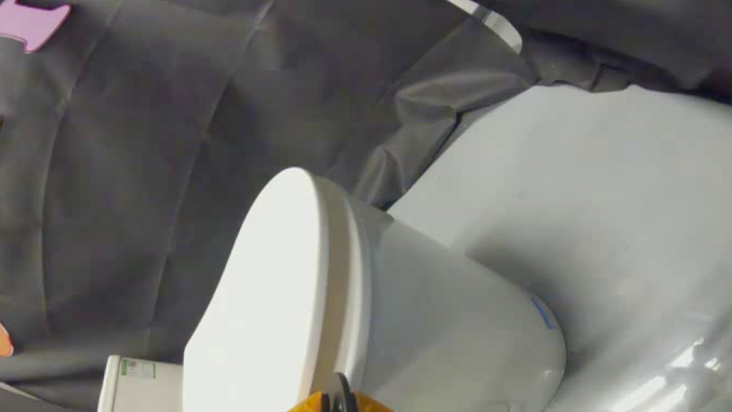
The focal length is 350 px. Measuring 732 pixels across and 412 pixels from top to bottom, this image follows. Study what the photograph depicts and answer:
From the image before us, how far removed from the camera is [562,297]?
17.71 inches

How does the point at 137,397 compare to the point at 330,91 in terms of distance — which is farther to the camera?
the point at 330,91

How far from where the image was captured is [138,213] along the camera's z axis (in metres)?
0.826

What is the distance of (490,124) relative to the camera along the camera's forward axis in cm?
79.8

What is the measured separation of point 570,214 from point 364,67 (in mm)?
636

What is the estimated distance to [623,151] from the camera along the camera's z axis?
442mm

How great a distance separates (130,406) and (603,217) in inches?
32.89

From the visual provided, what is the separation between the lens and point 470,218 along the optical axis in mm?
727

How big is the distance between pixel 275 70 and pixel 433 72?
40.1 cm

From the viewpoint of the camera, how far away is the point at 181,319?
102.8cm

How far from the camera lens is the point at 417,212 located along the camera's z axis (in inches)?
36.47

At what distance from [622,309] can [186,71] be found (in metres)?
1.021

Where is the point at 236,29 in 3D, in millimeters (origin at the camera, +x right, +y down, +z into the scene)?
(-301, -515, 710)

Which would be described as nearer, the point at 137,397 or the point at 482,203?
the point at 137,397

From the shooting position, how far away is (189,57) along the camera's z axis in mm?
709

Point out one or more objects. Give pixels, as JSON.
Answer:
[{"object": "bowl", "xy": [462, 339]}, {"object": "glossy white floor", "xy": [646, 241]}]

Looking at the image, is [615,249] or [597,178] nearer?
[615,249]

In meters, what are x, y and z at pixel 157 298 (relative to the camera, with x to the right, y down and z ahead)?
(-0.687, 0.329, 0.958)
